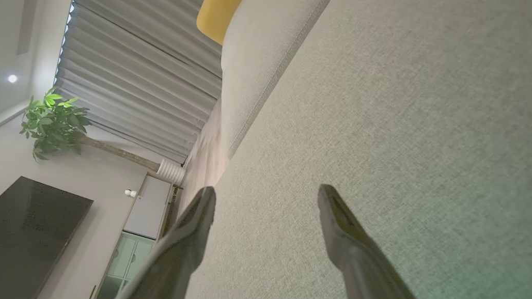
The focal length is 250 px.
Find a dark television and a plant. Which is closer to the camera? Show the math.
Dark television: pixel (10, 240), depth ≈ 204.7 cm
Plant: pixel (53, 121), depth ≈ 295.7 cm
Comparison: 204.7 < 295.7
Answer: dark television
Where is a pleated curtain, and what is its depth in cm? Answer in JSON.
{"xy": [138, 80], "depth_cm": 363.0}
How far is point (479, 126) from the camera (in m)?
0.122
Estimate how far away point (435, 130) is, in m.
0.141
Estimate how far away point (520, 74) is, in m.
0.113
